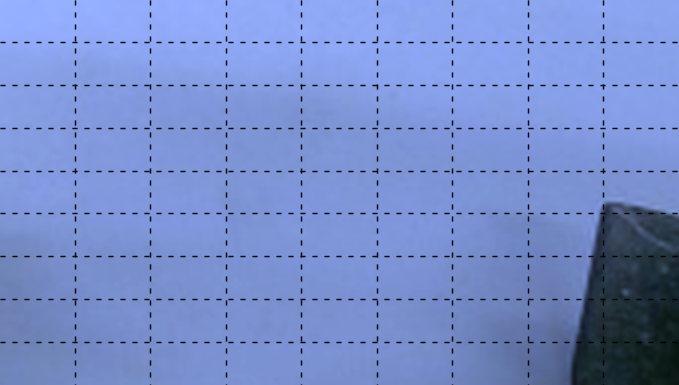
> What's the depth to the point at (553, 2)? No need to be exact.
The point at (553, 2) has a depth from the camera of 14 centimeters.
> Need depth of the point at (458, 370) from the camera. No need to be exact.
The point at (458, 370) appears at a camera distance of 11 centimeters.
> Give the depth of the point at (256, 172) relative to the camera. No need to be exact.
Looking through the camera, the point at (256, 172) is about 12 centimeters away.
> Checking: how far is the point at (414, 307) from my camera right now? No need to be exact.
The camera is separated from the point at (414, 307) by 11 centimeters.
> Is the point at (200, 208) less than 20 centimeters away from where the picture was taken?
Yes
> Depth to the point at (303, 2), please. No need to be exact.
The depth of the point at (303, 2) is 13 centimeters.
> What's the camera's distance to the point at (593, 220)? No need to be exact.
The z-distance from the camera to the point at (593, 220) is 12 centimeters.
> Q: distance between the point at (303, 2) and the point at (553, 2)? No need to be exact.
Straight-line distance, the point at (303, 2) to the point at (553, 2): 4 centimeters.
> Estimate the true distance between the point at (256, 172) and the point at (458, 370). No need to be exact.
The point at (256, 172) and the point at (458, 370) sit about 4 centimeters from each other.
